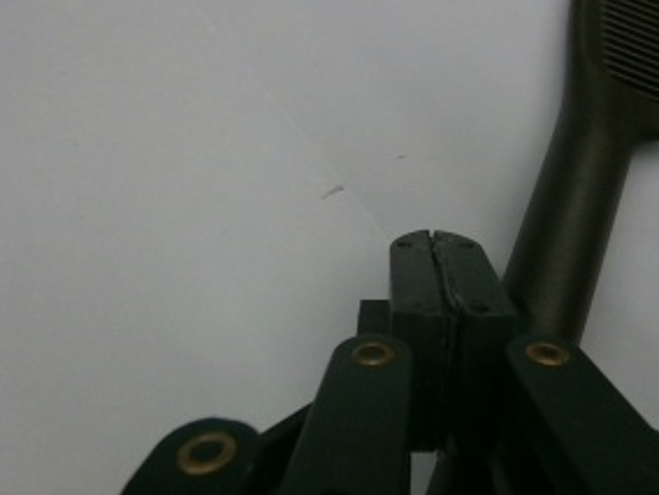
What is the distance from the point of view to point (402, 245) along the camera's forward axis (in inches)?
3.72

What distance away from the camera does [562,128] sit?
0.389 feet

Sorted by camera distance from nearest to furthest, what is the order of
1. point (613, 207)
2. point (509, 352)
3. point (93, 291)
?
point (509, 352) < point (613, 207) < point (93, 291)

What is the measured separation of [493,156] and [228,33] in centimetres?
8.3

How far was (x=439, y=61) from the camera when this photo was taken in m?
0.135

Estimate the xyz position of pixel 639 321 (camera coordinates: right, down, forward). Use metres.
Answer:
(0.071, 0.017, 0.108)

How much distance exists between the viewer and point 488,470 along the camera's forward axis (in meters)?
0.074

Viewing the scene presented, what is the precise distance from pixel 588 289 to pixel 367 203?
0.187 feet

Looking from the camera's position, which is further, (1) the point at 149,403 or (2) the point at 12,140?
(2) the point at 12,140

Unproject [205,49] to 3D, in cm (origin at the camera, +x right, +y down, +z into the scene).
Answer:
(-3.4, -5.6, 14.6)

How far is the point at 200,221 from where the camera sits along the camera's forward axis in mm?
130

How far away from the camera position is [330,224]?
125mm

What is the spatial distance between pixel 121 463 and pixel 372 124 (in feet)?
0.324

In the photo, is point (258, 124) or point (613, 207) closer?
point (613, 207)

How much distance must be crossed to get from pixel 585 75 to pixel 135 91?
12.0 cm

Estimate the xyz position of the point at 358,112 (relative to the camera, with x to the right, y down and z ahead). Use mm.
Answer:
(8, -36, 134)

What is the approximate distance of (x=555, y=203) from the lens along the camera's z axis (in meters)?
0.090

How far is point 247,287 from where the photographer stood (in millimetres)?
124

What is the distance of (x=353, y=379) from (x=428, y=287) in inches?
0.90

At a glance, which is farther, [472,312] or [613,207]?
[613,207]

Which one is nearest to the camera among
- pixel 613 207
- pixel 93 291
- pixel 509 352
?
pixel 509 352

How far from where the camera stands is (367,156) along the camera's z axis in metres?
0.129

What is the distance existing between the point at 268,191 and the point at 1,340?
71mm
